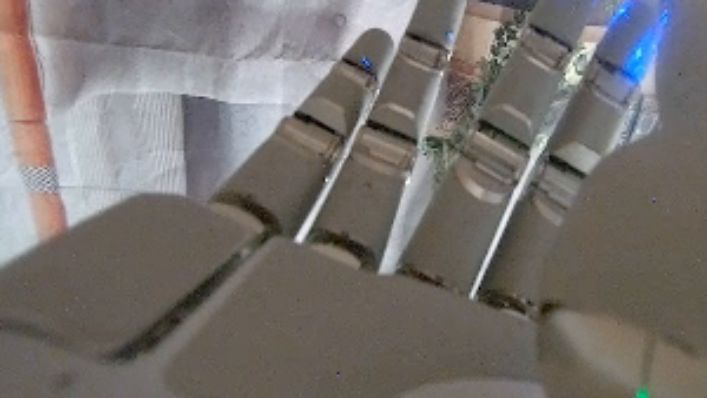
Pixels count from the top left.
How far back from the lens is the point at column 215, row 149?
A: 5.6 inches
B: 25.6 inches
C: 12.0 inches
B
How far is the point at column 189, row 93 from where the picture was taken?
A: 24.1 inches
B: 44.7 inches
A
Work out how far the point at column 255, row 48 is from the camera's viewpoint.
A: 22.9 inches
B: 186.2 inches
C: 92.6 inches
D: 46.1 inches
A
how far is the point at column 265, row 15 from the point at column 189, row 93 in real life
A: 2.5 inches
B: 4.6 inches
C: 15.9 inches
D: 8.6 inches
B
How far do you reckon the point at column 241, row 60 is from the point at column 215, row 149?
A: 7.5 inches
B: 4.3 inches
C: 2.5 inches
B
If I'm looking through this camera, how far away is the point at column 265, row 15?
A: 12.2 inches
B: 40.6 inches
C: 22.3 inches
C
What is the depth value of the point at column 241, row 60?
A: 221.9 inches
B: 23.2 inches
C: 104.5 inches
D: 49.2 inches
B
